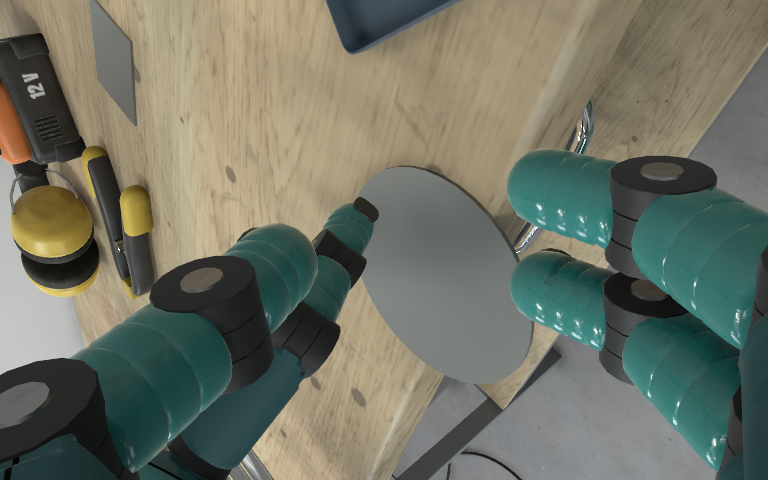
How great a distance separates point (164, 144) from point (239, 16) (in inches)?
6.95

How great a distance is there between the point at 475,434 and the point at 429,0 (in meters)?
1.234

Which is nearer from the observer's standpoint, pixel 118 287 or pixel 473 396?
pixel 118 287

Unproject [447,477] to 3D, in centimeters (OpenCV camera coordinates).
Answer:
(22.3, 83.5, 214.0)

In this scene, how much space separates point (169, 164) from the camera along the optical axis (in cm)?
46.7

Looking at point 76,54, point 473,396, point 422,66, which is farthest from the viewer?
point 473,396

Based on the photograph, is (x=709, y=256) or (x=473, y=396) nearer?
(x=709, y=256)

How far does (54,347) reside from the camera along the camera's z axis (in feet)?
3.651

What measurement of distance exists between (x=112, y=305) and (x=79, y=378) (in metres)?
0.818

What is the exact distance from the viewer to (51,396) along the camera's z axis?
82 mm

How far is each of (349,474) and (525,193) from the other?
1.283 feet

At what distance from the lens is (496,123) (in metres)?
0.219

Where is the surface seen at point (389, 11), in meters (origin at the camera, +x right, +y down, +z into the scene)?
(0.002, -0.088, 0.233)

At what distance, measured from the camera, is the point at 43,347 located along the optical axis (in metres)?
1.093

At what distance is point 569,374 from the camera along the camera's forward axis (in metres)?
1.529

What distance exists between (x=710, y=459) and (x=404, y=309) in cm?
22.1

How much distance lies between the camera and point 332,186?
0.314 meters

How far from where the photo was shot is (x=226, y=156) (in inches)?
15.33

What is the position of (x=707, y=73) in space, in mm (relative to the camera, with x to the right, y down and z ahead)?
(413, -213, 778)

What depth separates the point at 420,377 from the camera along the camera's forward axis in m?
0.332

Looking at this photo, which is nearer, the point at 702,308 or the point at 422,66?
the point at 702,308

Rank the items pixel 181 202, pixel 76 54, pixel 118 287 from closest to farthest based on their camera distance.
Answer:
pixel 181 202
pixel 76 54
pixel 118 287

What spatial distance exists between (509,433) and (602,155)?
112.8cm
